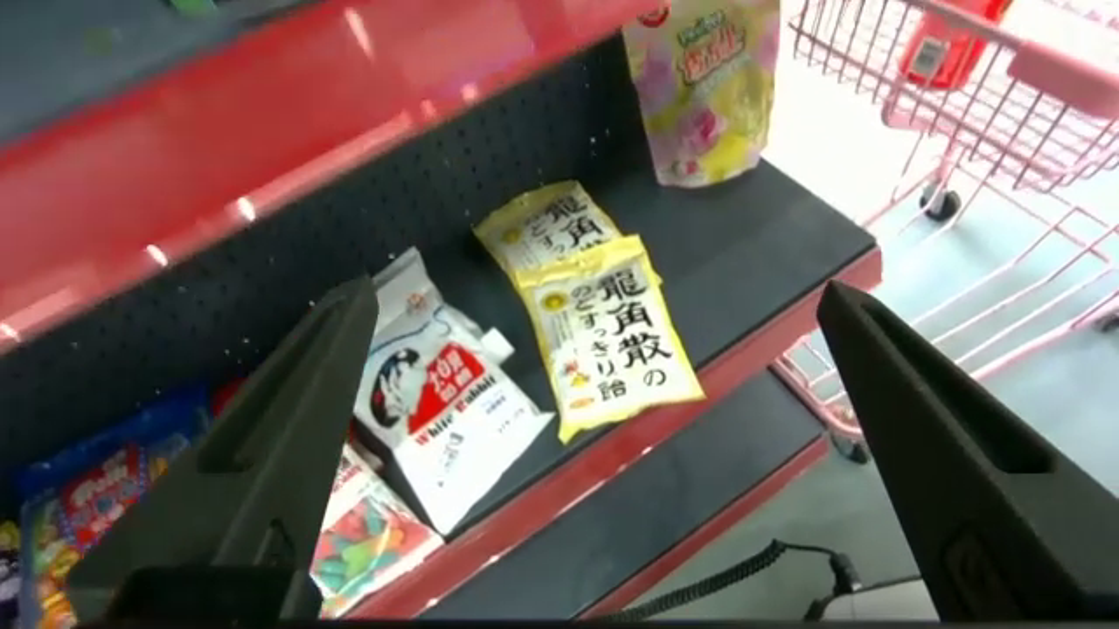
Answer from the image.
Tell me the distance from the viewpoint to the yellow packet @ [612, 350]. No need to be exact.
Approx. 0.54 m

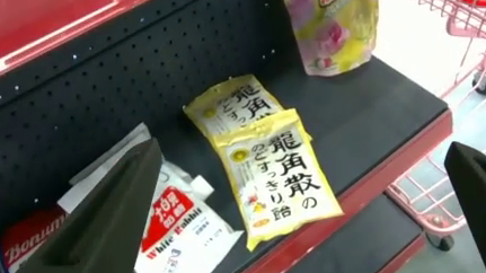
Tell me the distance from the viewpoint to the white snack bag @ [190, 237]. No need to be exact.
Approx. 0.48 m

